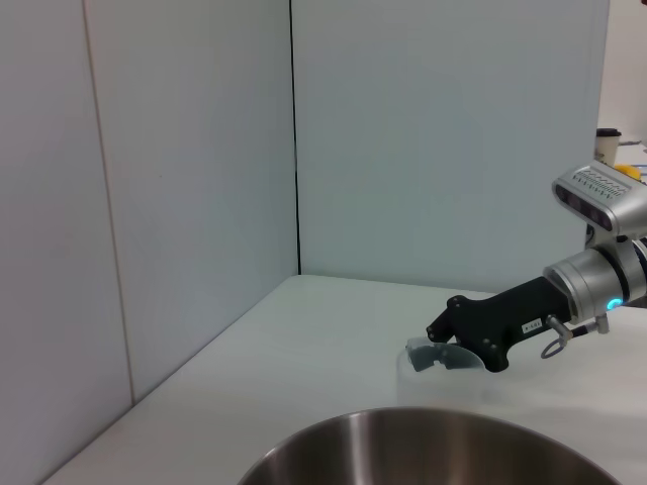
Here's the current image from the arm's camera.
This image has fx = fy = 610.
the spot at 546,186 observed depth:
79.7 cm
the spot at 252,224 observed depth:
81.4 cm
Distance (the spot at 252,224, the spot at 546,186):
38.4 cm
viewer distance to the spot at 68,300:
51.6 cm
